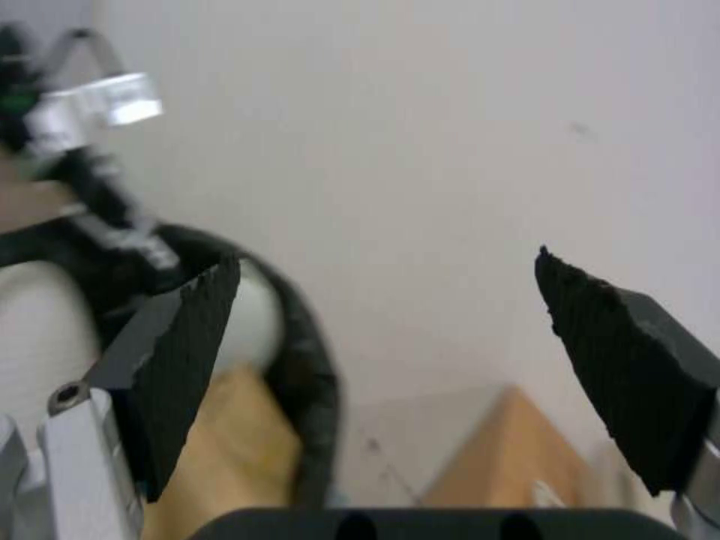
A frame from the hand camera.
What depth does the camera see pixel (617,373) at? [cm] 9.3 centimeters.
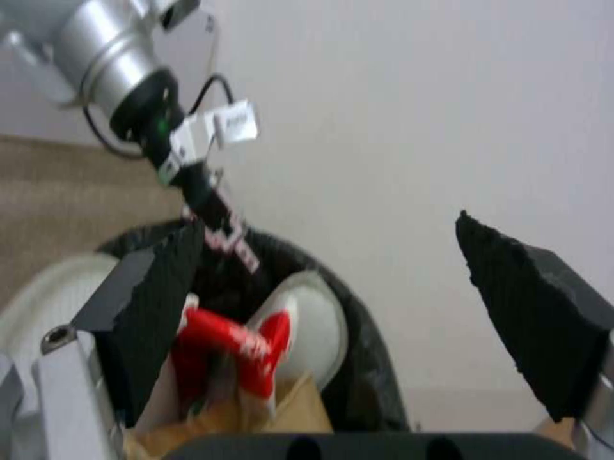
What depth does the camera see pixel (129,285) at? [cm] 8.2 centimeters.
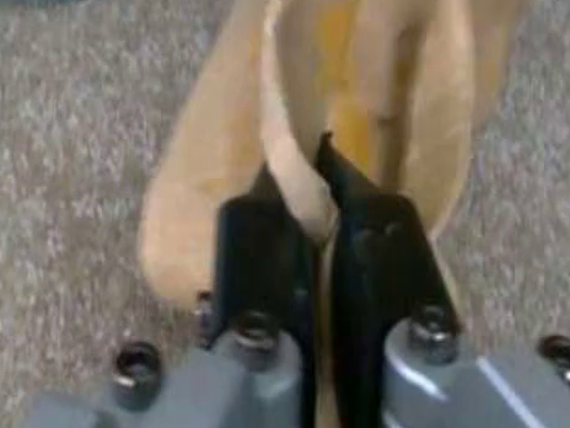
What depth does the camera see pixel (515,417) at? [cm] 7.4 centimeters.
